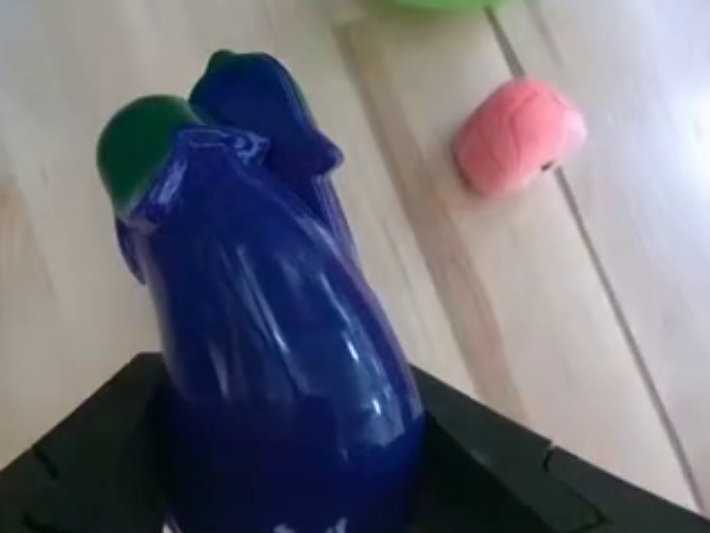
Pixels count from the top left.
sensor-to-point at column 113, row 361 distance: 16.2cm.
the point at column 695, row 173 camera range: 21.8cm.
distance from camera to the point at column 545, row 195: 20.2cm.
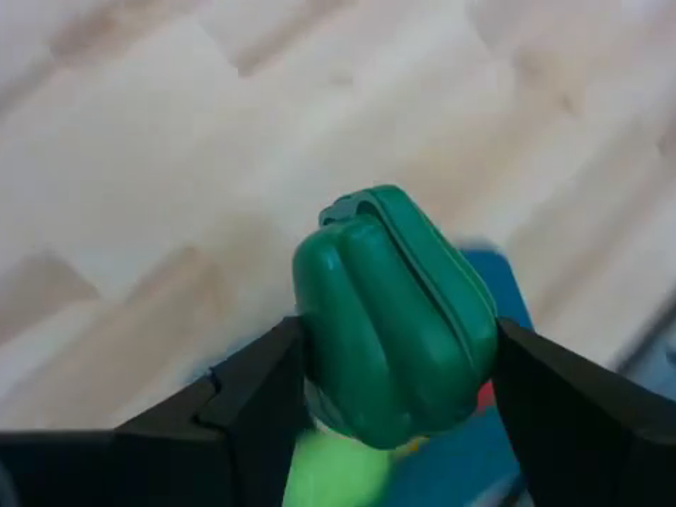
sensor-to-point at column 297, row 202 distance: 28.7cm.
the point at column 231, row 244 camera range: 27.6cm.
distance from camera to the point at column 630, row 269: 39.6cm.
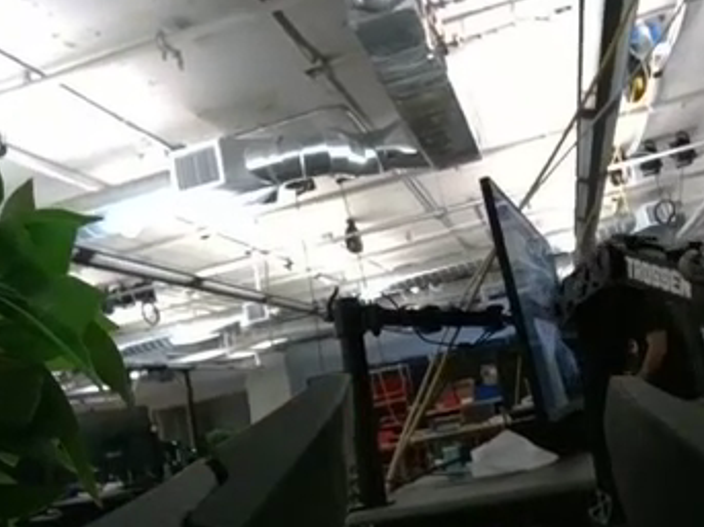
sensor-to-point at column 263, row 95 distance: 357.3cm.
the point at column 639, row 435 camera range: 8.5cm.
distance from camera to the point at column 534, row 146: 430.3cm.
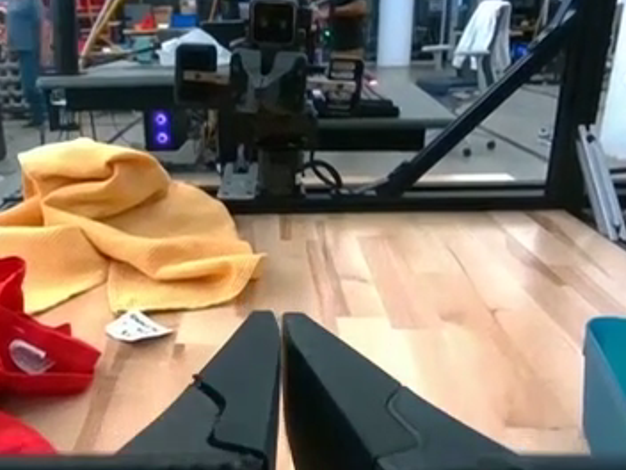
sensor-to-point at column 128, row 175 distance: 61.4cm.
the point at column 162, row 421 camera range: 6.3cm.
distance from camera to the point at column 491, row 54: 391.0cm.
